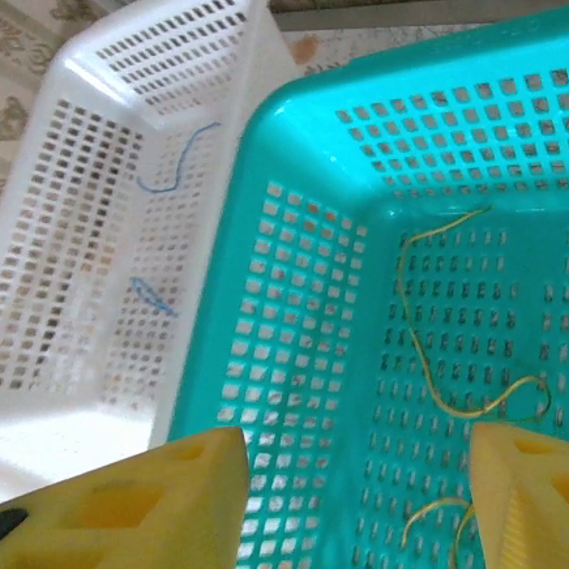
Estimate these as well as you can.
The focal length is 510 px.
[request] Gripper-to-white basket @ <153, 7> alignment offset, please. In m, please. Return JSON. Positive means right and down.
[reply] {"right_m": -0.148, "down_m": -0.080}
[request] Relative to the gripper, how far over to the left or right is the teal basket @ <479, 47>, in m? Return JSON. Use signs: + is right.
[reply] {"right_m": 0.052}
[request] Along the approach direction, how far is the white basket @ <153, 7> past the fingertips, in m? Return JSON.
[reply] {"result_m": 0.354}
